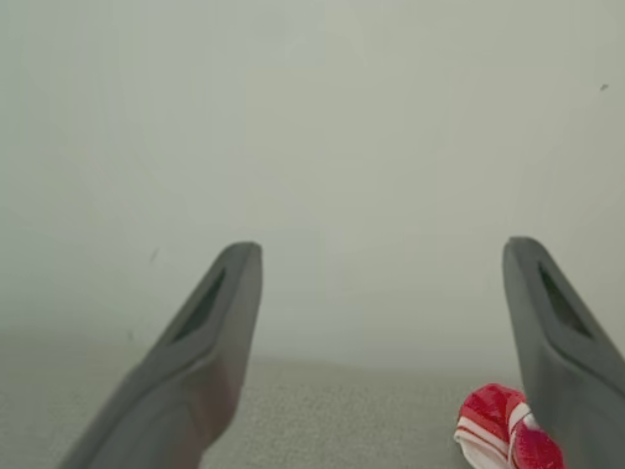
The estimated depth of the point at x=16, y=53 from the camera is 21.8 inches.
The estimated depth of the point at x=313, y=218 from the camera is 21.9 inches.
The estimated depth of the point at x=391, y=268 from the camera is 22.0 inches.
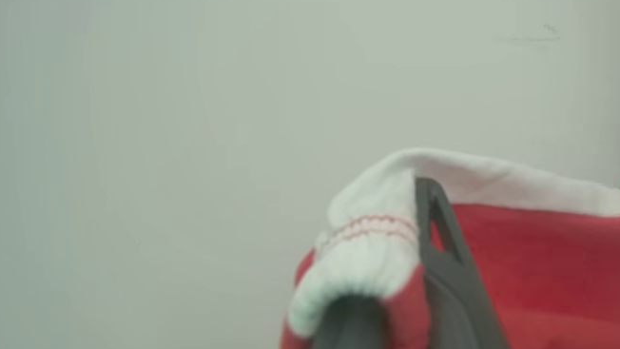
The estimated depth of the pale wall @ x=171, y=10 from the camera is 14.0 inches.
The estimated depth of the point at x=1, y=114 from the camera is 13.0 inches.
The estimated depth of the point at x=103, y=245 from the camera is 13.7 inches.
